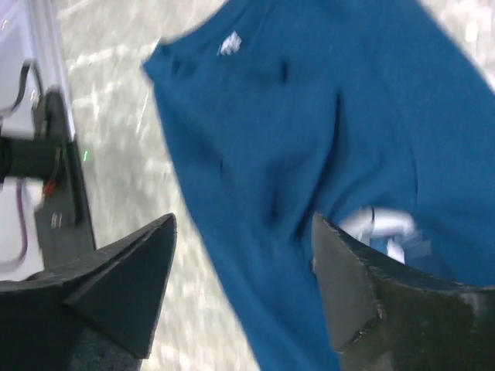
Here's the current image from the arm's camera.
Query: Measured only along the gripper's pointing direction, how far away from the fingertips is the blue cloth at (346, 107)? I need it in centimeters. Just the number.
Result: 10.4
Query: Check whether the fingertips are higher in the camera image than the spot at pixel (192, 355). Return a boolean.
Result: True
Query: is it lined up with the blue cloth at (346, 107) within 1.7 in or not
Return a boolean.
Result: False
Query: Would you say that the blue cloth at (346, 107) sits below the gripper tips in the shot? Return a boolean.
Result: False
